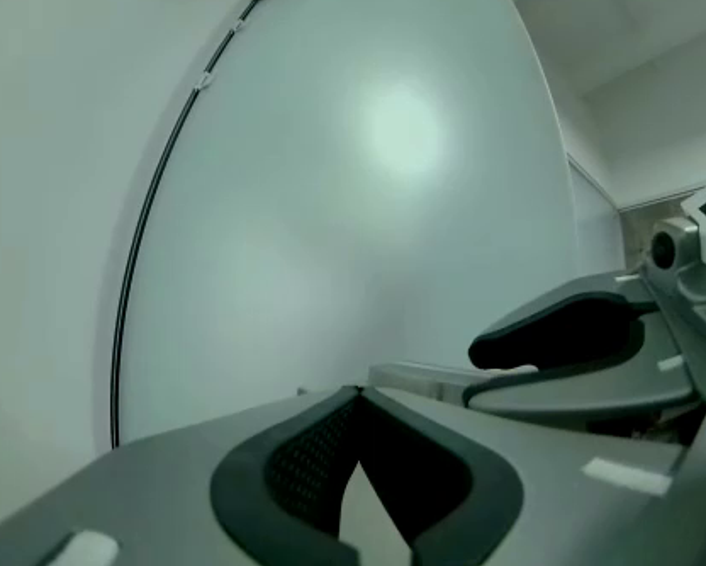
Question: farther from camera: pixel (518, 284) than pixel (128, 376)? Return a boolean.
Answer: true

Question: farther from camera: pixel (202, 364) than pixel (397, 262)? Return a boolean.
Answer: false

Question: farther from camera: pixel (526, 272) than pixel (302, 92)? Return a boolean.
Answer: true

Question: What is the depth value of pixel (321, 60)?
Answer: 734 millimetres

